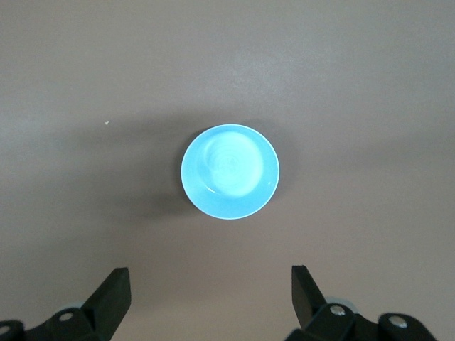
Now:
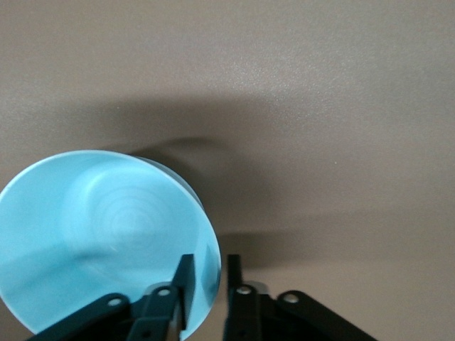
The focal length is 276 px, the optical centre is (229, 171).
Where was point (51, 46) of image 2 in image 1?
[189, 81]
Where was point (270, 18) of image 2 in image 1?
[289, 62]
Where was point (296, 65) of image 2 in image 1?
[301, 82]
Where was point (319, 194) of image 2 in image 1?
[316, 141]
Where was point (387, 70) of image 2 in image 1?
[342, 82]
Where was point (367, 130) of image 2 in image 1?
[335, 109]
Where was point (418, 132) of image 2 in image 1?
[358, 108]
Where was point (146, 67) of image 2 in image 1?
[234, 88]
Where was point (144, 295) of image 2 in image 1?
on the gripper
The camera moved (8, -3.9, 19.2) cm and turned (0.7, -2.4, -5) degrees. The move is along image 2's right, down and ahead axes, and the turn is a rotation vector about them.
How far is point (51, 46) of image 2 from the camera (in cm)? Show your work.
Match in image 1: (189, 81)
Lens distortion: small
Corrected for the turn = (189, 81) rotated by (-0.7, 2.4, 5) degrees = (209, 83)
Disparity in x = 209 - 51 = 158 px
Pixels from centre = 209 - 229 = -20 px
Depth = (focal length * move right - pixels from centre * move ahead) / disparity = (276 * 8 - (-20) * 19.2) / 158 = (2208 - (-384)) / 158 = 2592 / 158 = 16.4 cm
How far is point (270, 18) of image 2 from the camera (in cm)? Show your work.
Match in image 1: (289, 62)
Lens distortion: small
Corrected for the turn = (289, 62) rotated by (-0.7, 2.4, 5) degrees = (310, 71)
Disparity in y = 71 - 18 = 53 px
Pixels from centre = 71 - 171 = -100 px
Depth = (focal length * move down - pixels from centre * move ahead) / disparity = (276 * (-3.9) - (-100) * 19.2) / 53 = (-1076.4 - (-1920)) / 53 = 843.6 / 53 = 15.9 cm
